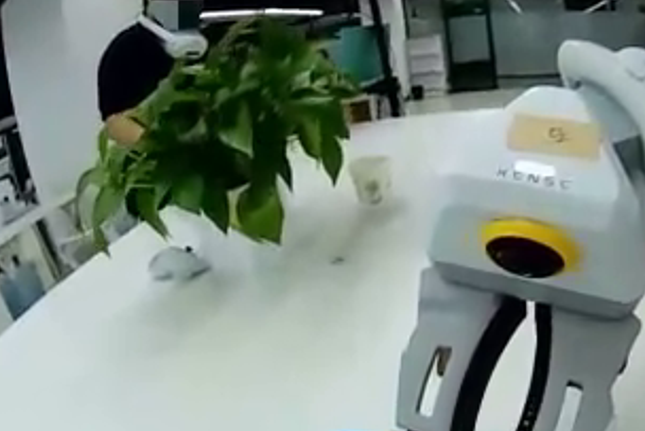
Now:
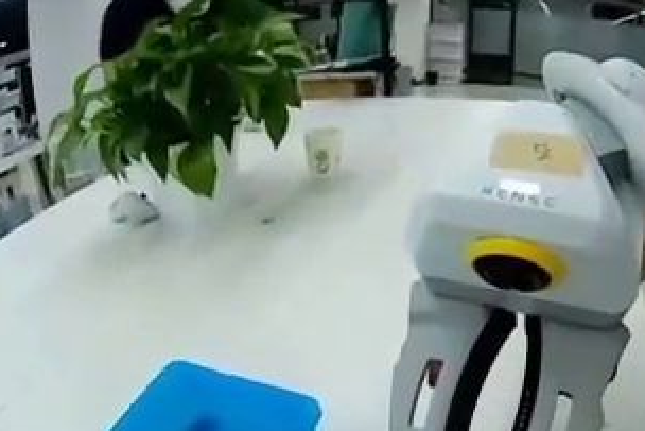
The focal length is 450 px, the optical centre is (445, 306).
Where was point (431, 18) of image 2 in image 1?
[408, 33]
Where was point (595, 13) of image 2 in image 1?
[567, 5]
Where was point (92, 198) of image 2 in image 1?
[124, 257]
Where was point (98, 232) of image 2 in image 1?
[141, 293]
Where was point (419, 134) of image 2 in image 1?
[448, 152]
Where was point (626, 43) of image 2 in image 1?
[601, 29]
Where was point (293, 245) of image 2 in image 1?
[378, 284]
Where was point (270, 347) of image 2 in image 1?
hidden
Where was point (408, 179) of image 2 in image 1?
hidden
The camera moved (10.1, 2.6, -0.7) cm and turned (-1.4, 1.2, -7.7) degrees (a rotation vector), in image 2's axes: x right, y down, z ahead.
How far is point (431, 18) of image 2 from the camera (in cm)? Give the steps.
Same point in image 1: (408, 33)
Lens distortion: too large to triangulate
Depth by eye ~ 560.8 cm
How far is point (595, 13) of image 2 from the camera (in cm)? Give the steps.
Same point in image 1: (567, 5)
Lens distortion: too large to triangulate
Depth by eye ~ 505.8 cm
